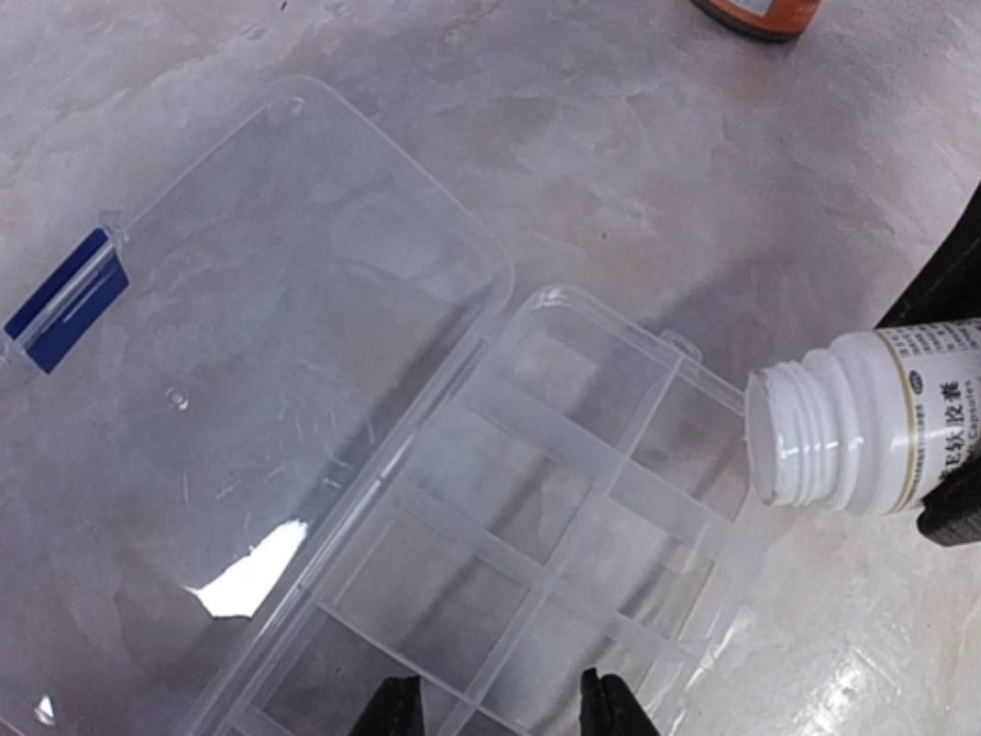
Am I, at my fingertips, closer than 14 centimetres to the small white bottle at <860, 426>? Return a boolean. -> true
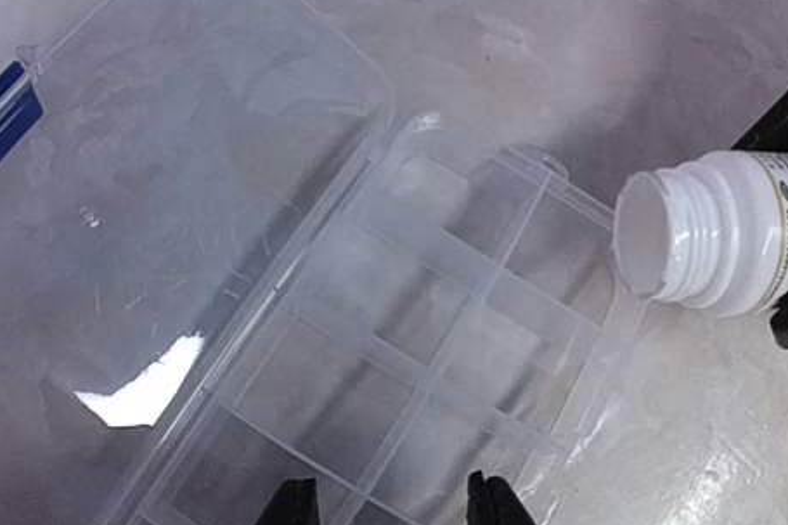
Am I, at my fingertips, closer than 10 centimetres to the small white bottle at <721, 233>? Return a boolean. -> true
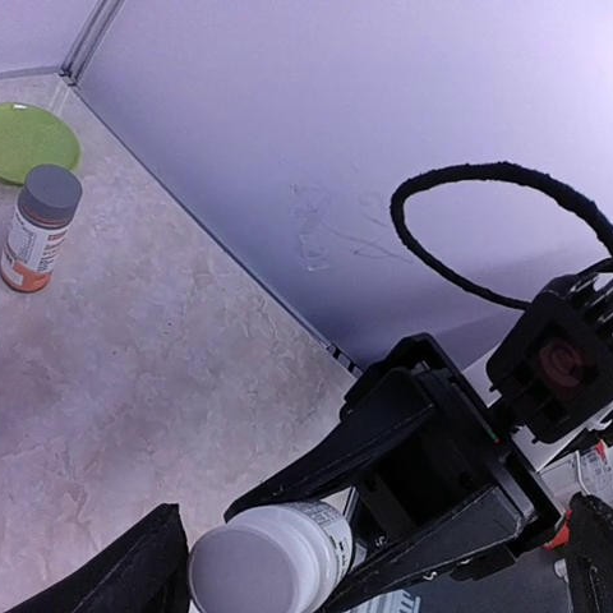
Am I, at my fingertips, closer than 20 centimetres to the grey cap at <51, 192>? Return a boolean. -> false
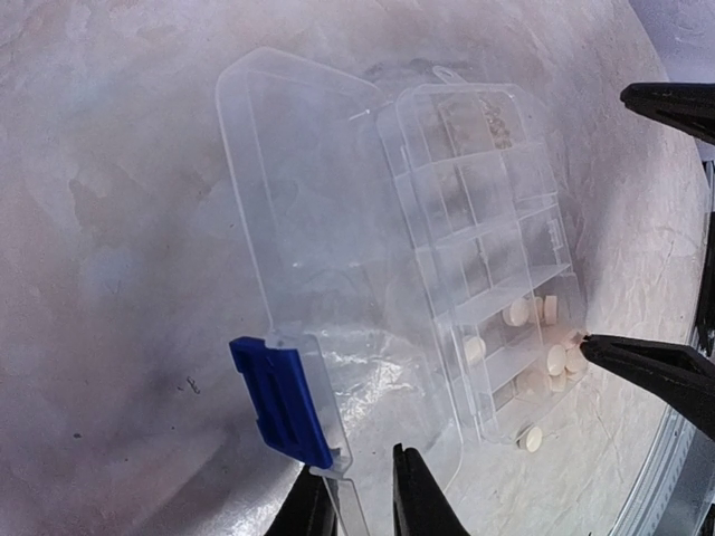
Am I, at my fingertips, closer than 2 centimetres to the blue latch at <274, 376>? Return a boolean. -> false
